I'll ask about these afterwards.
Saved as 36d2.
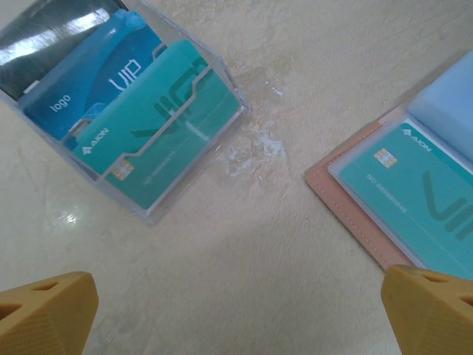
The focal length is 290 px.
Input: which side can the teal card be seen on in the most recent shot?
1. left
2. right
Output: 2. right
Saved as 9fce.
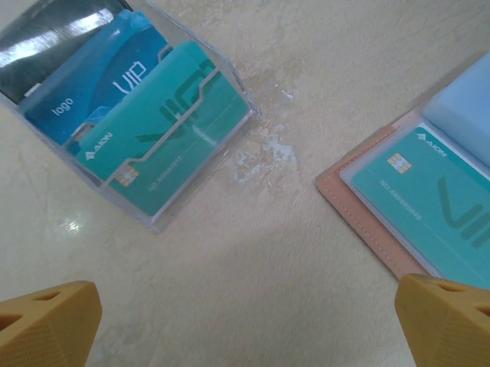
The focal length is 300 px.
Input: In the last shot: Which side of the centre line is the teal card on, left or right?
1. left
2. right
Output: 2. right
